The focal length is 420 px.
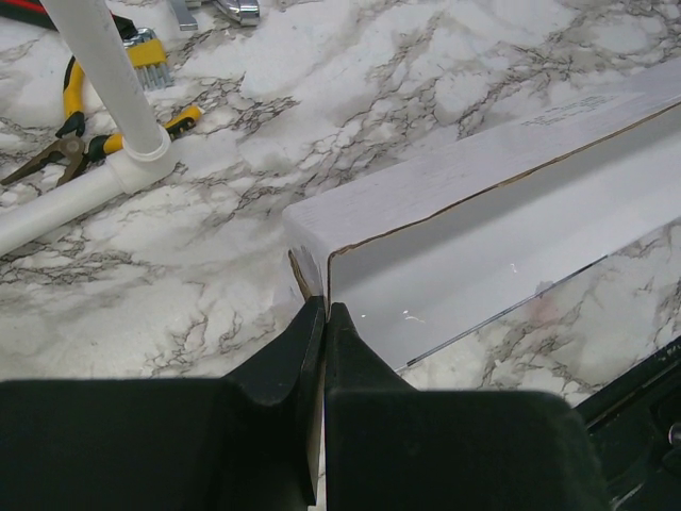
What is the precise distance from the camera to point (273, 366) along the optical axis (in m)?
0.086

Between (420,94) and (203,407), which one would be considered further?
(420,94)

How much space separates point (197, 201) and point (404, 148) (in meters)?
0.203

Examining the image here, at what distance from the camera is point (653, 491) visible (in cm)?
39.2

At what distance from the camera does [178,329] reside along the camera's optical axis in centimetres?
33.7

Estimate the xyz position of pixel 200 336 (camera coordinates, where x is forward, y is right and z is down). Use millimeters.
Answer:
(339, -116, 62)

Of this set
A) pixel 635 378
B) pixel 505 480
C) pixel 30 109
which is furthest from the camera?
pixel 635 378

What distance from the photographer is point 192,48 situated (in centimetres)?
38.5

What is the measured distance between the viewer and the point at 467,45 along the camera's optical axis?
0.452 m

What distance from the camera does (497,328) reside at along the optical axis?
0.394 m

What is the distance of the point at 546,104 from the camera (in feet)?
1.507

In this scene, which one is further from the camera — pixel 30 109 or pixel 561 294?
pixel 561 294

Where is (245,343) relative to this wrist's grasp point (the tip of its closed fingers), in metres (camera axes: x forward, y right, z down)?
(0.196, -0.075, 0.050)

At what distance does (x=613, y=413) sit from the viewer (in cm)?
40.4

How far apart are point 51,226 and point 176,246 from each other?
9.0 cm

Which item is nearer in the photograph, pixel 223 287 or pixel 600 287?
pixel 223 287

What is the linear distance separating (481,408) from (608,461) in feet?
1.538

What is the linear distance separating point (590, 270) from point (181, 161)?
415mm

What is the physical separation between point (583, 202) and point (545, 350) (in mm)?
252

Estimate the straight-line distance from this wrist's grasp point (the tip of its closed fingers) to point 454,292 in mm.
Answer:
55

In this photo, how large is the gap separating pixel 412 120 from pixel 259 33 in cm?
17.2

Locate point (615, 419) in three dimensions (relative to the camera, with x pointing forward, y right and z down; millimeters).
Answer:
(402, 266, 155)

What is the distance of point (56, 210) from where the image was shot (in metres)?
0.311

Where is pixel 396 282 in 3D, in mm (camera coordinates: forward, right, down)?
(163, 21, 9)

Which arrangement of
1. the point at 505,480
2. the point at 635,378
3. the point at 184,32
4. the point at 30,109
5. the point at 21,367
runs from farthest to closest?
1. the point at 635,378
2. the point at 184,32
3. the point at 30,109
4. the point at 21,367
5. the point at 505,480

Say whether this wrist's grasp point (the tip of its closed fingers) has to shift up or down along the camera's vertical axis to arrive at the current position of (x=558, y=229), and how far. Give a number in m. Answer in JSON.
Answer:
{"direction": "up", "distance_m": 0.033}

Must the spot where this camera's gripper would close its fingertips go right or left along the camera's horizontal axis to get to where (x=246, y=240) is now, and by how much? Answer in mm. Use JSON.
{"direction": "left", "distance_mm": 78}
